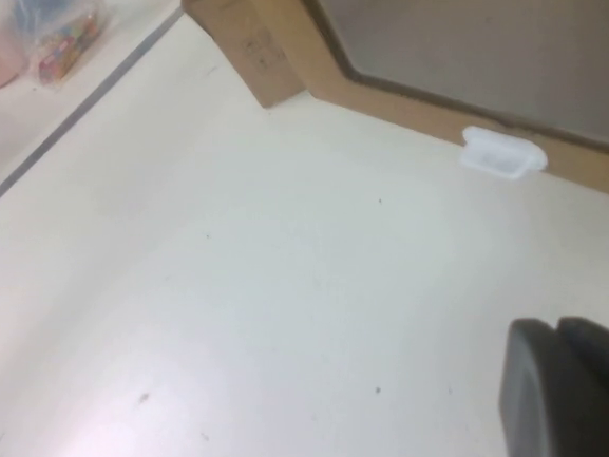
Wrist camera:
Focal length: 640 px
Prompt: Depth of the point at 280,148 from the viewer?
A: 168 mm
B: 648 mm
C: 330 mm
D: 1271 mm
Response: B

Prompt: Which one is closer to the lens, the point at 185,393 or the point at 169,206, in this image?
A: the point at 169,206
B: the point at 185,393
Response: B

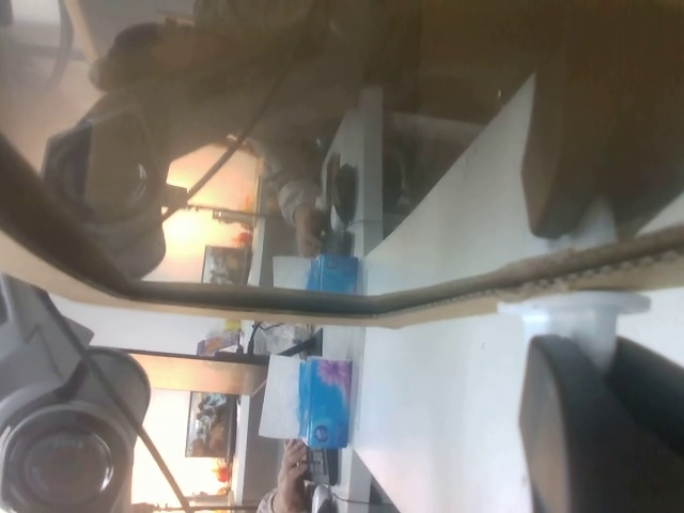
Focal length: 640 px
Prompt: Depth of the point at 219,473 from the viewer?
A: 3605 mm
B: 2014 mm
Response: A

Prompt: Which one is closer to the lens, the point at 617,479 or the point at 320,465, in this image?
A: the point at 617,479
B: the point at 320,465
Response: A

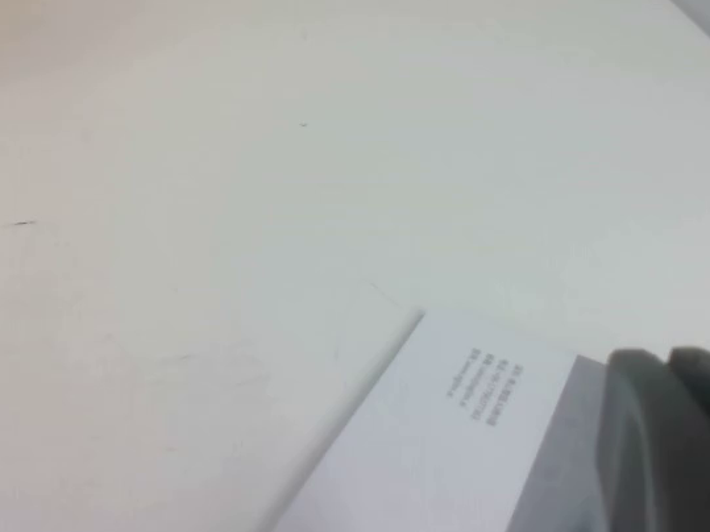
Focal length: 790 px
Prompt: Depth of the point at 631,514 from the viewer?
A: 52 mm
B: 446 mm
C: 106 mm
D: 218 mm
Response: C

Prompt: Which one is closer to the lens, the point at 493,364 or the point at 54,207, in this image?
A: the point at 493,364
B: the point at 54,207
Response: A

